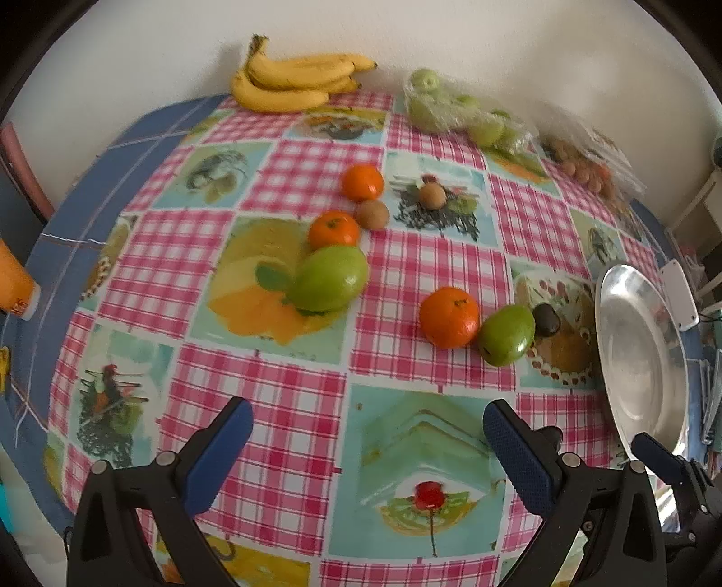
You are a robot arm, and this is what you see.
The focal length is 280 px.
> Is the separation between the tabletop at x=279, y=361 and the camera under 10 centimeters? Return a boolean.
false
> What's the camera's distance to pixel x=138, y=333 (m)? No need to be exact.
approximately 0.17 meters
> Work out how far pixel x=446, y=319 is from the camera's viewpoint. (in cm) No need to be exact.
approximately 16 centimeters
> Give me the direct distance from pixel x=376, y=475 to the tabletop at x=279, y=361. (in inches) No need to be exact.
approximately 4 inches
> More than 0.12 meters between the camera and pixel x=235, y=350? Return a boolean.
true
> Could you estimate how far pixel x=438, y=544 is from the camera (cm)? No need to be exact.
approximately 13 centimeters
